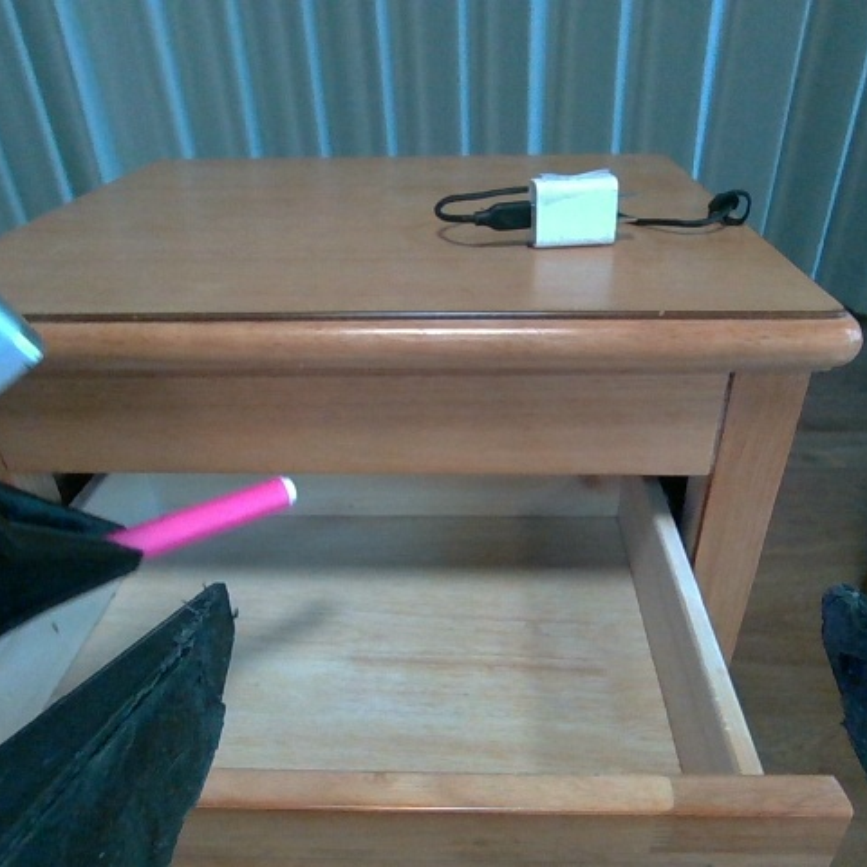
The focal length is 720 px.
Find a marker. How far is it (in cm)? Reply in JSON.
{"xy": [205, 517], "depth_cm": 31.8}
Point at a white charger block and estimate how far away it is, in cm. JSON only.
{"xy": [573, 210], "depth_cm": 39.6}
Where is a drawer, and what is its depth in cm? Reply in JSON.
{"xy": [421, 790], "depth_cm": 23.1}
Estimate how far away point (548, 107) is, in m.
1.289
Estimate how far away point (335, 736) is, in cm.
37.1
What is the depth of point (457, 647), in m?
0.416
